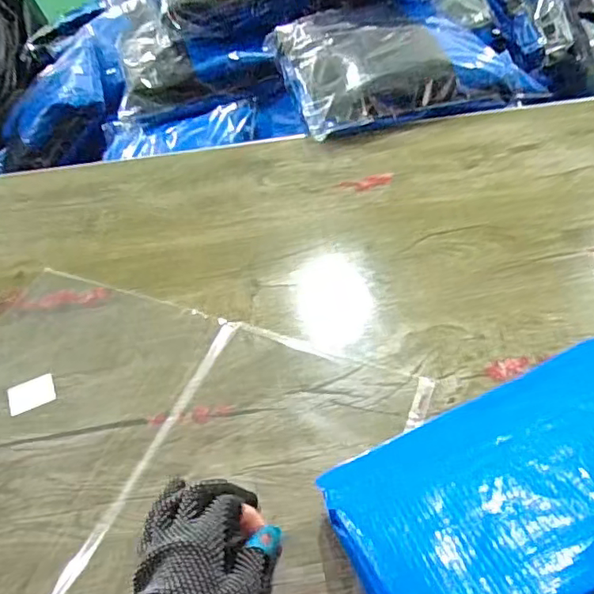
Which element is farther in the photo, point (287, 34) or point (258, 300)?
point (287, 34)

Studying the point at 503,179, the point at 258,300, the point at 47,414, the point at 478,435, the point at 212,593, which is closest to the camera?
the point at 212,593

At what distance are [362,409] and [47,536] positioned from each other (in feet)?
0.87

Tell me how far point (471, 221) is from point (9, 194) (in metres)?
0.55

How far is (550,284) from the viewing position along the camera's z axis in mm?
569

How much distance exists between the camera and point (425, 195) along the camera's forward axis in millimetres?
648

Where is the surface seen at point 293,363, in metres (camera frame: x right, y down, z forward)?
(-0.003, 0.060, 0.531)

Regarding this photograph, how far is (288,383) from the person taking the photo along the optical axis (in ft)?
1.71

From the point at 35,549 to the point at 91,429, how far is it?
9.9cm

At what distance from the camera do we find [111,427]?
50.2cm

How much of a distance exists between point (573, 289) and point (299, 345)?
26.8cm

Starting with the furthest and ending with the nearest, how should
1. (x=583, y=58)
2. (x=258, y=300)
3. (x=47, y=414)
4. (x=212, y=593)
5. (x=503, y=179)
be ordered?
(x=583, y=58)
(x=503, y=179)
(x=258, y=300)
(x=47, y=414)
(x=212, y=593)

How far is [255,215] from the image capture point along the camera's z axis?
0.66 m

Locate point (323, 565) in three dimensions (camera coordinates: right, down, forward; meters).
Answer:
(0.019, 0.190, 0.417)

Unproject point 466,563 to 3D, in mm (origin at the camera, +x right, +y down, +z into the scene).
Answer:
(95, 150, 331)

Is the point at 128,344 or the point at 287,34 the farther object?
the point at 287,34

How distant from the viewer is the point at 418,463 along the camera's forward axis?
405mm

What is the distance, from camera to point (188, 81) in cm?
91.7

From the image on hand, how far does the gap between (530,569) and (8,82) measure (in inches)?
73.09

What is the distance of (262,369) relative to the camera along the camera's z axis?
1.737ft

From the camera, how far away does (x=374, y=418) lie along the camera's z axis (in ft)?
1.60

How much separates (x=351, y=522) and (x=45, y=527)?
245 millimetres

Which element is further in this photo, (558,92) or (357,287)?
(558,92)
